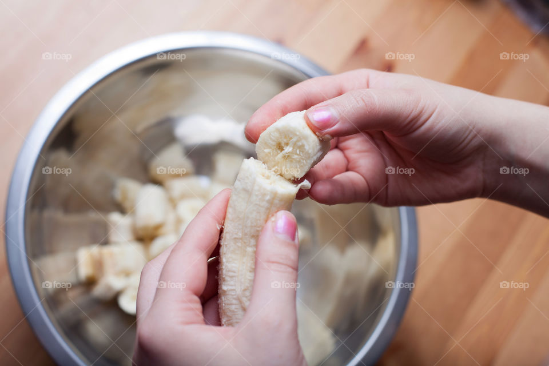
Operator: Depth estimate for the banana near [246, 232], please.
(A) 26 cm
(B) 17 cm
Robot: (A) 26 cm
